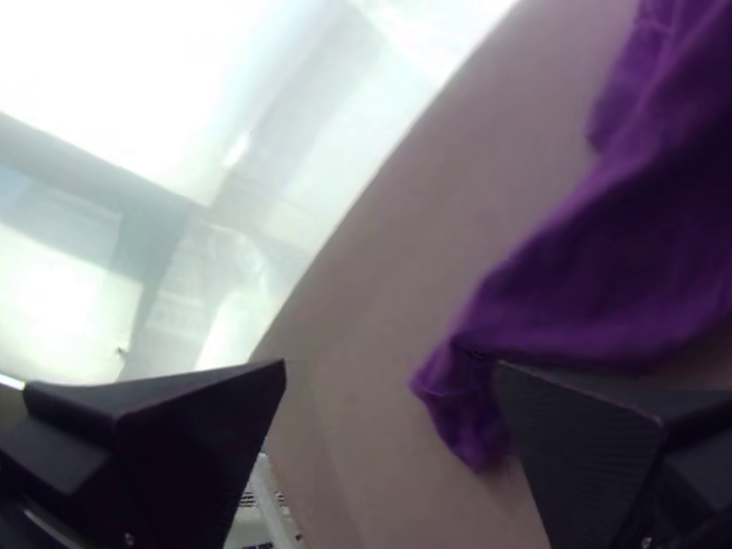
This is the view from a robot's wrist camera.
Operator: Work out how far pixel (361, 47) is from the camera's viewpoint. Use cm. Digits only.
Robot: 43.4
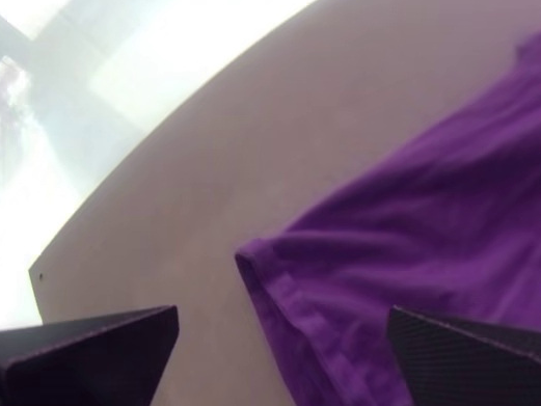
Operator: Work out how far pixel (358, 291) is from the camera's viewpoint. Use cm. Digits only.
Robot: 21.3
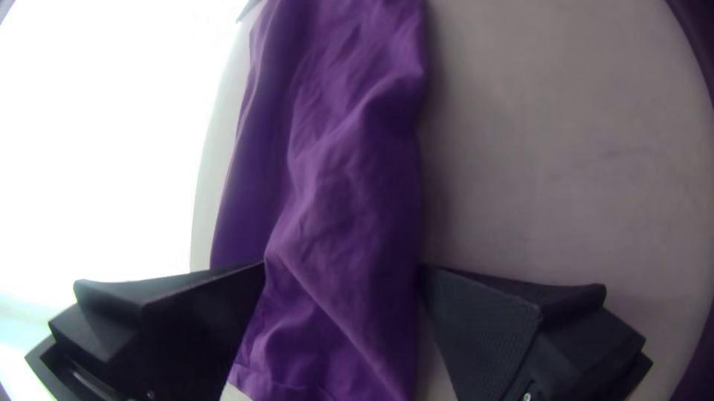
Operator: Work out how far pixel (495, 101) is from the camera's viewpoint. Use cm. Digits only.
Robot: 8.9
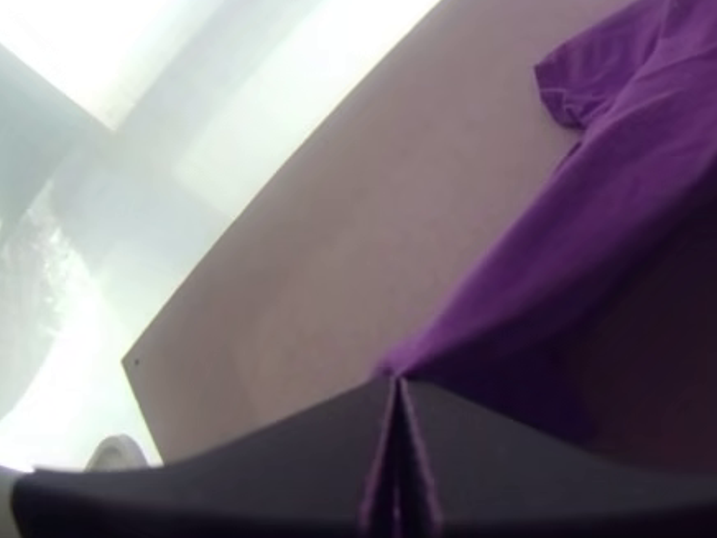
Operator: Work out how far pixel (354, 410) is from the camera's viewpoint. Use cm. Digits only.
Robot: 8.3
